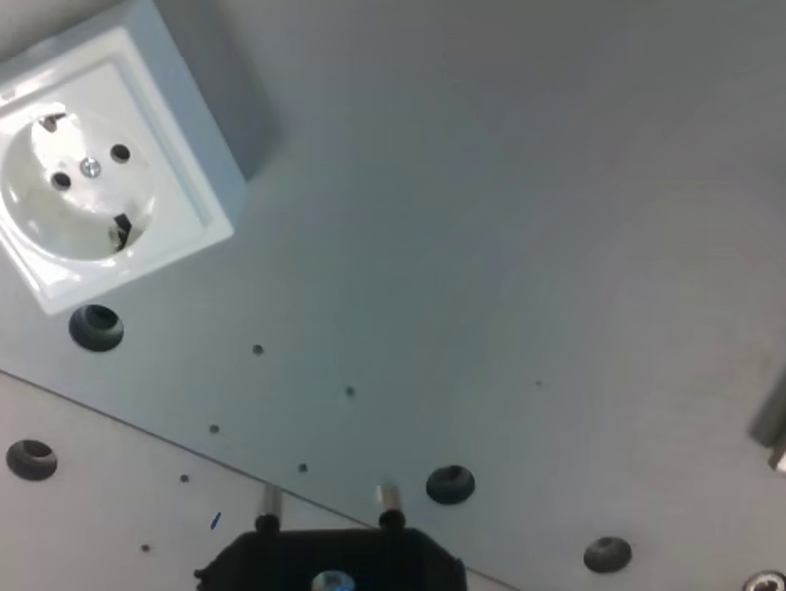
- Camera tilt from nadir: 24 deg
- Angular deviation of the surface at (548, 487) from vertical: 90 deg
